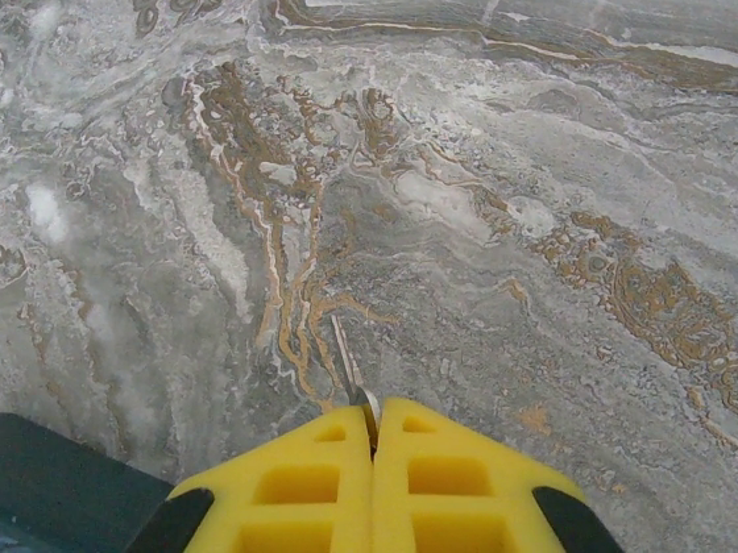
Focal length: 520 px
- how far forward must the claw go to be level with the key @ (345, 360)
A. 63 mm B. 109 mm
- A
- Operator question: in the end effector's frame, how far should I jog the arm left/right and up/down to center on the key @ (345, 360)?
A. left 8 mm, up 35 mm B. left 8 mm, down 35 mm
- B
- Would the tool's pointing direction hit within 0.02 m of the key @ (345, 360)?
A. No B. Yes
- A
